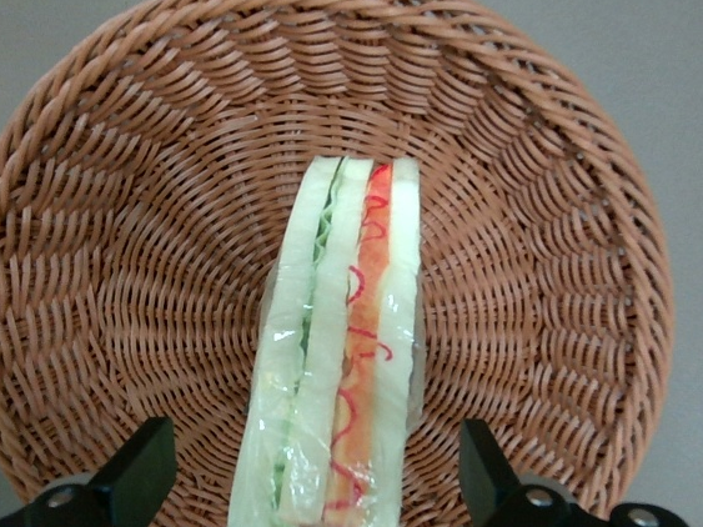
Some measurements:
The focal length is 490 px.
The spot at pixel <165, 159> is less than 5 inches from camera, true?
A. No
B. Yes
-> A
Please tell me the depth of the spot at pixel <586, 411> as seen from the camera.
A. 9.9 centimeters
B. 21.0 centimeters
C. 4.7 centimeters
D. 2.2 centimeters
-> B
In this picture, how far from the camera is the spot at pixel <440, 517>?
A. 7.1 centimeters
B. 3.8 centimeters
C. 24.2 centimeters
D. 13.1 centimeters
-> C
